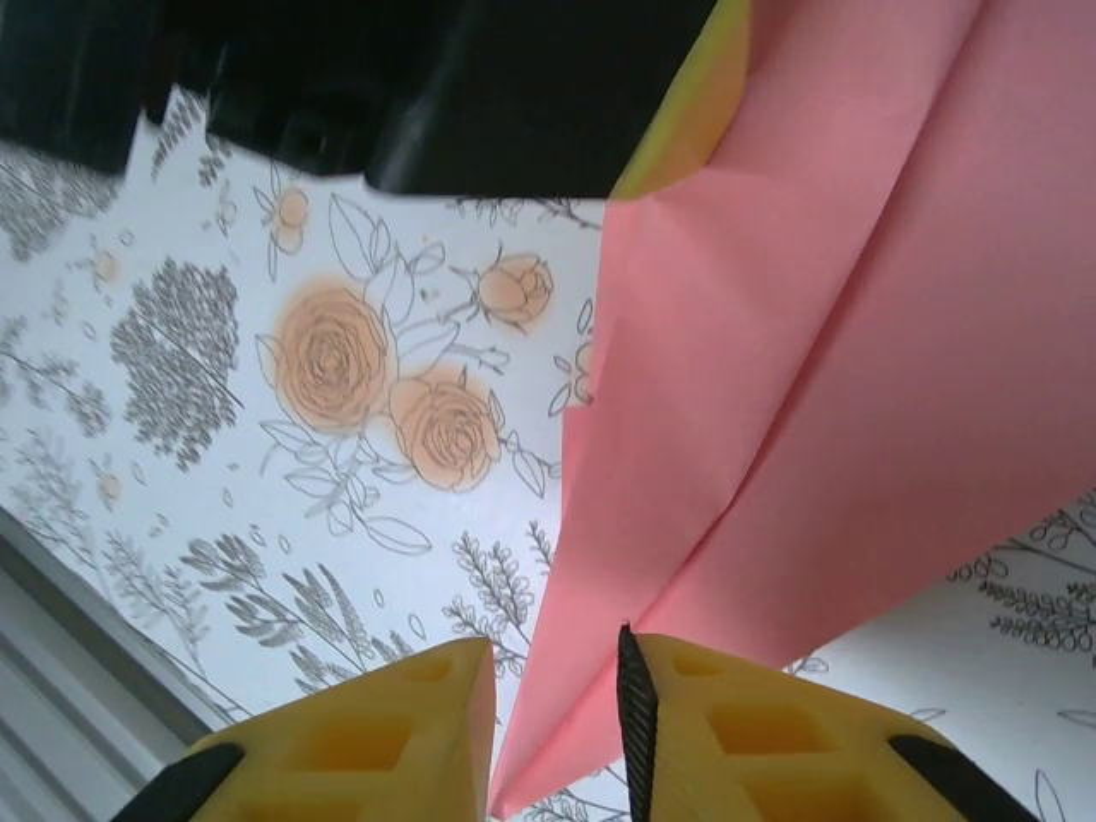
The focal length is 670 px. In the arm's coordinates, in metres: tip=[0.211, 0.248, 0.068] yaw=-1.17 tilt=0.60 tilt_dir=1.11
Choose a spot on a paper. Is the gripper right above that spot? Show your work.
Paper: pixel (822, 343)
Going straight down, the gripper lands at: (662, 575)
Error right in the picture ≈ 0.032 m
Error up in the picture ≈ 0.048 m
Picture right, in the arm's axes = (cos(yaw), sin(yaw)) = (cos(-1.17), sin(-1.17)) = (0.390, -0.921)
Picture up, in the arm's axes = (-sin(yaw), cos(yaw)) = (0.921, 0.390)
Move = error right × picture right + error up × picture up = 0.032 × (0.390, -0.921) + 0.048 × (0.921, 0.390) = (0.057, -0.011) m
New position = tip + move = (0.211, 0.248) + (0.057, -0.011) = (0.268, 0.237) m
Distance to move = √(0.057² + (-0.011)²) = 0.058 m
Lined up (within 0.02 m)? 0.058 ≥ 0.02, so no
